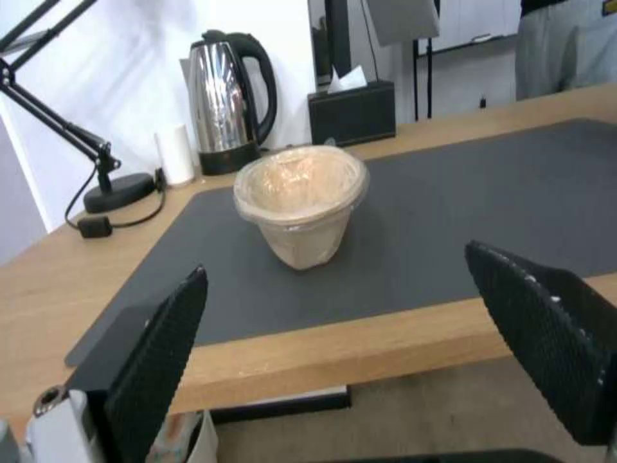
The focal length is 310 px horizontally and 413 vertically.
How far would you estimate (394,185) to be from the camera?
0.48 meters

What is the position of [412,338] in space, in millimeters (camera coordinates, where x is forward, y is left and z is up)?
(227, -76, -56)

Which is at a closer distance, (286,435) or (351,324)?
(351,324)

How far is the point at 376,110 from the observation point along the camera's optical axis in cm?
71.6

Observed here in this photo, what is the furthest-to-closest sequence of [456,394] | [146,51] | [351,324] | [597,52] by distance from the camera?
[456,394] > [597,52] > [146,51] > [351,324]

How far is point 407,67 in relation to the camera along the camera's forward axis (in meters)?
2.58

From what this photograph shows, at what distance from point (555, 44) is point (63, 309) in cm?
135.5

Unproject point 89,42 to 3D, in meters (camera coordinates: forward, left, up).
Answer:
(0.766, 0.552, 0.367)

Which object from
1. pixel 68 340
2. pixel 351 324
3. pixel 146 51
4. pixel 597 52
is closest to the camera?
pixel 351 324

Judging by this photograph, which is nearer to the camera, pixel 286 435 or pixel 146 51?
pixel 146 51

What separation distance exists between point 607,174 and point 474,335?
12.89 inches

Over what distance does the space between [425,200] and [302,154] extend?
0.576 feet

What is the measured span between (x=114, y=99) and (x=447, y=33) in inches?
97.72

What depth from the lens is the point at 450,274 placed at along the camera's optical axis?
282mm

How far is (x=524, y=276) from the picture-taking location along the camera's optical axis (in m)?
0.09

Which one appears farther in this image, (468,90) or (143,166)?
(468,90)

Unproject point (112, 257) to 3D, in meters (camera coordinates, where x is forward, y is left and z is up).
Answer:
(0.446, 0.285, -0.022)

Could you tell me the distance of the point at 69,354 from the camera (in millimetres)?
277

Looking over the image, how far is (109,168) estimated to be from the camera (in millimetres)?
669

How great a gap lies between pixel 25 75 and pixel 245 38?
58.4 centimetres

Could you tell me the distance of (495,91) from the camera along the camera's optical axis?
8.561 ft

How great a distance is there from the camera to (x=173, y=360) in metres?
0.09

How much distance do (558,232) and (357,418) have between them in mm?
965
